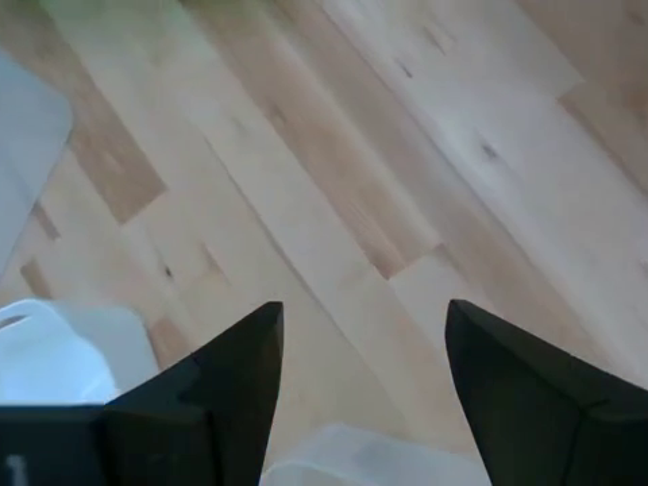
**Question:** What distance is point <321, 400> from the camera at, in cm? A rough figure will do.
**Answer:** ~29 centimeters

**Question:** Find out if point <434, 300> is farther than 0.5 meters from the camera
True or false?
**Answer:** false

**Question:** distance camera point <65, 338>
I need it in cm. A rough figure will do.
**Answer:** ~33 centimeters

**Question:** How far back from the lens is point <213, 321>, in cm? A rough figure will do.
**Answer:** ~31 centimeters

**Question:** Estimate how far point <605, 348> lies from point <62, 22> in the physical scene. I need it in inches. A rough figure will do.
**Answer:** ~18 inches

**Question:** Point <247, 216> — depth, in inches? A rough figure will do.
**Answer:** ~12 inches

